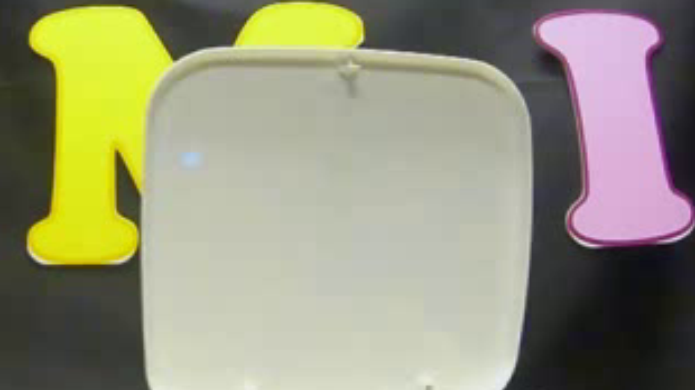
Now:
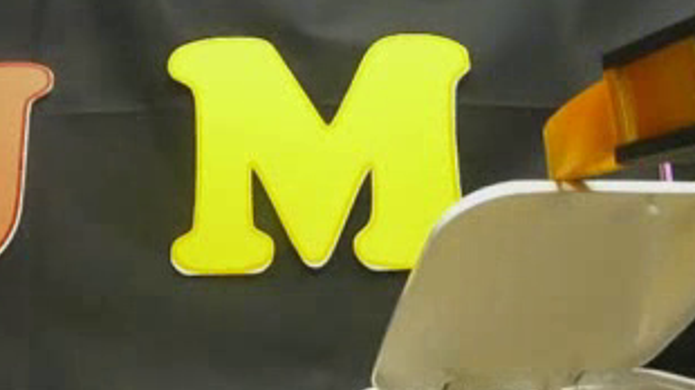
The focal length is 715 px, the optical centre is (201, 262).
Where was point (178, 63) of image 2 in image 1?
[40, 35]
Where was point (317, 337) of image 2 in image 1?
hidden
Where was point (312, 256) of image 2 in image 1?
hidden
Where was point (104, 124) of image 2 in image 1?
out of view
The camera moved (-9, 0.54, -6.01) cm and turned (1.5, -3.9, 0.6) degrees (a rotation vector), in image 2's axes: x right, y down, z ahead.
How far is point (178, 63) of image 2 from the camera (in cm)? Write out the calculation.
Same point in image 1: (40, 35)
Lens distortion: too large to triangulate
Depth ≈ 74.1 cm
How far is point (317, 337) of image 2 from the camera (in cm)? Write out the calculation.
Same point in image 1: hidden, so can't triangulate
Depth ≈ 71.5 cm
